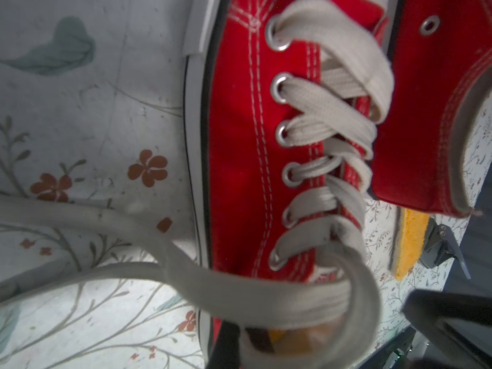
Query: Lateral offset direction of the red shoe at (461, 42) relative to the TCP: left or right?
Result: right
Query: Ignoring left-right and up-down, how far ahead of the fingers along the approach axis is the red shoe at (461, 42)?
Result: about 0.06 m
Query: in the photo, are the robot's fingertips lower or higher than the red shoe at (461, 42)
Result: lower
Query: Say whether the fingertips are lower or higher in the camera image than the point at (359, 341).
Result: higher
